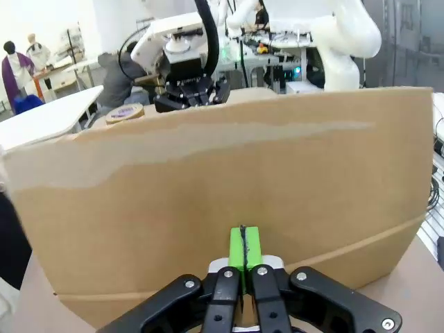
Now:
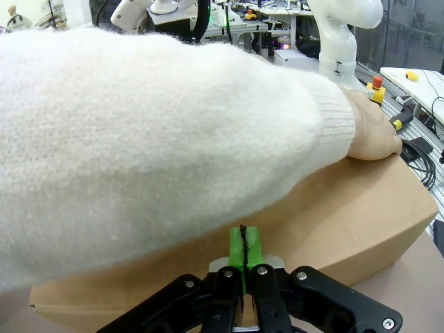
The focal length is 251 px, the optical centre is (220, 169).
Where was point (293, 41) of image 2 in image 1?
[304, 73]
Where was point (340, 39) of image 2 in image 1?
[343, 69]
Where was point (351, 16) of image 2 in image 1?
[350, 46]
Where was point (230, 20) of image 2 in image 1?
[243, 54]
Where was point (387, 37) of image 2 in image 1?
[395, 63]
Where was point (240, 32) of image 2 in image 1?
[252, 66]
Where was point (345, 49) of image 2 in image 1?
[348, 79]
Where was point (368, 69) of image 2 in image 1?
hidden
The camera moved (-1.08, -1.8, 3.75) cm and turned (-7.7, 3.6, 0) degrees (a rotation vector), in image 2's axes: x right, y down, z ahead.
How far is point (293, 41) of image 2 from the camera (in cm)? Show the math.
Same point in image 1: (304, 73)
Lens distortion: too large to triangulate
Estimated depth ≈ 211.1 cm
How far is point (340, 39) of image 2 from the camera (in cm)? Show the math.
Same point in image 1: (343, 69)
Lens distortion: too large to triangulate
Estimated depth ≈ 56.0 cm
